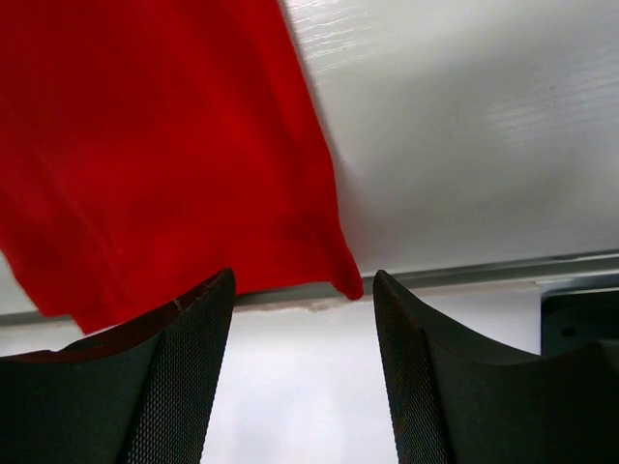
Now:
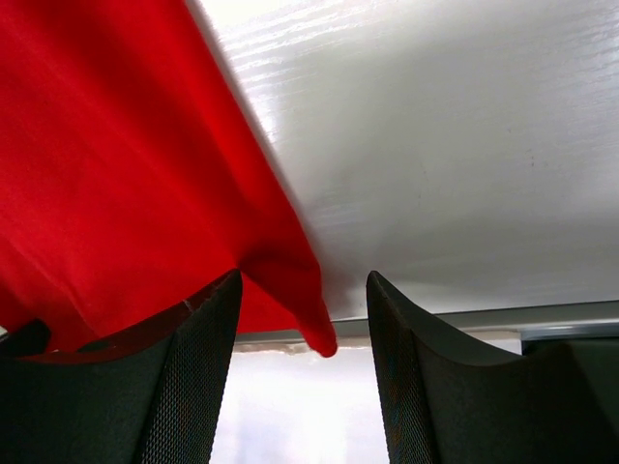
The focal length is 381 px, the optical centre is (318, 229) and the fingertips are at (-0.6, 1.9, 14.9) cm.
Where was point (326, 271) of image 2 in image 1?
[356, 223]
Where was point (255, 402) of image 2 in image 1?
[268, 367]
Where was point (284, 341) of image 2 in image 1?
[308, 300]
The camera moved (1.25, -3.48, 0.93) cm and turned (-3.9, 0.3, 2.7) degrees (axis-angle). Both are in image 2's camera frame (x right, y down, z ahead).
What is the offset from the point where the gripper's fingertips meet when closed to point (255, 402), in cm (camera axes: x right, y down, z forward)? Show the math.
Match in image 1: (268, 367)
Lens distortion: small
With the camera's turn undone = (268, 367) rotated by (3.9, -0.3, -2.7) degrees = (273, 341)
Parallax in y = 341 - 402 = -61 px
Pixels from centre = 341 - 229 = 112 px
Depth = (focal length × move down - pixels from centre × move ahead) / parallax = (381 × (-3.48) - 112 × 0.93) / (-61) = (-1325.88 - 104.16) / (-61) = -1430.04 / (-61) = 23.4 cm
Right of the camera ≈ -3.9 cm
Down from the camera ≈ 10.8 cm
Offset = (right, down, depth) - fingertips = (-3.9, 10.8, 23.4) - (-0.6, 1.9, 14.9) = (-3.3, 8.9, 8.5) cm
Between the fingers? no
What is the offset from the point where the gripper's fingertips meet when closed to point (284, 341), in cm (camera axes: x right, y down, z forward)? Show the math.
Match in image 1: (308, 300)
Lens distortion: small
With the camera's turn undone = (308, 300) rotated by (3.9, -0.3, -2.7) degrees = (309, 274)
Parallax in y = 274 - 341 = -67 px
Pixels from centre = 274 - 229 = 45 px
Depth = (focal length × move down - pixels from centre × move ahead) / parallax = (381 × (-3.48) - 45 × 0.93) / (-67) = (-1325.88 - 41.85) / (-67) = -1367.73 / (-67) = 20.4 cm
Right of the camera = (x - centre x) × depth / focal length = (284 - 318) × 20.4 / 381 = -1.8 cm
Down from the camera = (y - centre y) × depth / focal length = (341 - 229) × 20.4 / 381 = 6.0 cm
Offset = (right, down, depth) - fingertips = (-1.8, 6.0, 20.4) - (-0.6, 1.9, 14.9) = (-1.2, 4.1, 5.5) cm
Between the fingers? no
